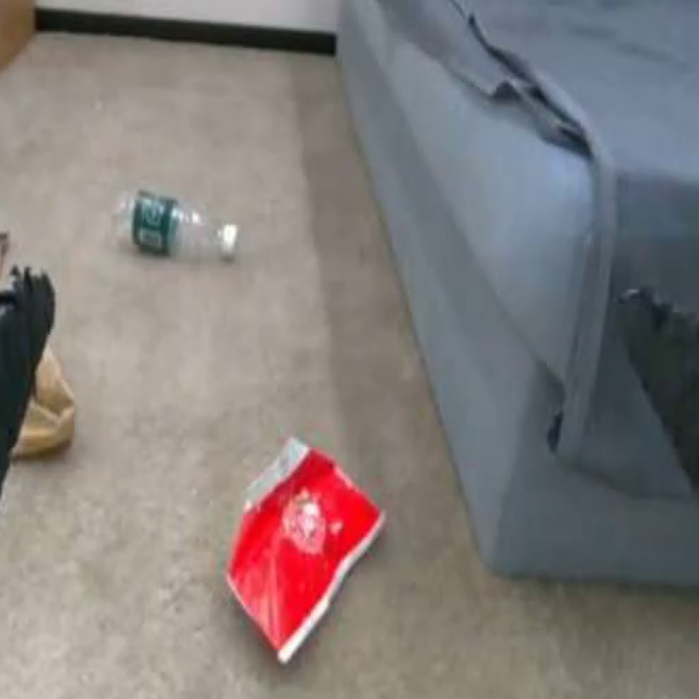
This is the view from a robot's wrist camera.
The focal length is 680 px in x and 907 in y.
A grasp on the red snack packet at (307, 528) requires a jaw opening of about 0.096 metres.
